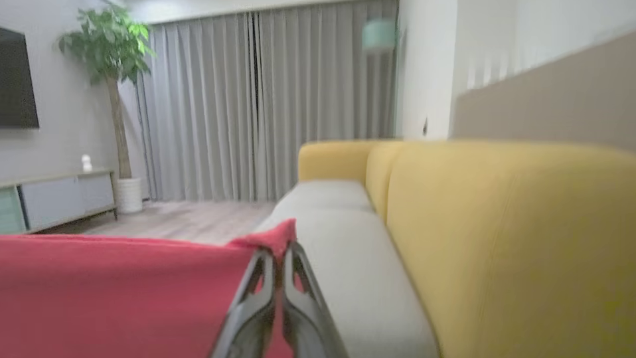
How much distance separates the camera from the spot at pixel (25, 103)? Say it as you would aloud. two hundred twenty-nine centimetres
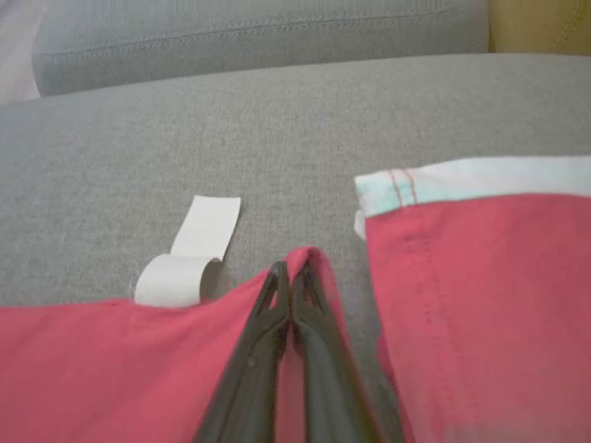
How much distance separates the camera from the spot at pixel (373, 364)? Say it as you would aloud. ten centimetres
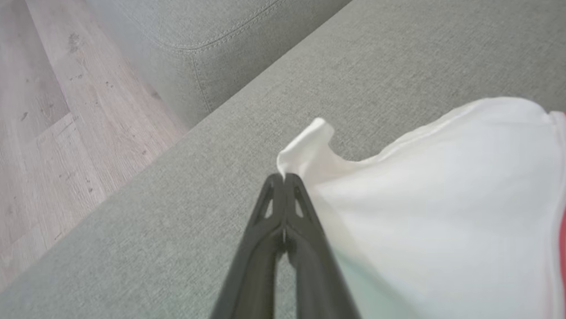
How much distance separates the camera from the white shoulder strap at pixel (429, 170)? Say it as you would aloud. fourteen centimetres
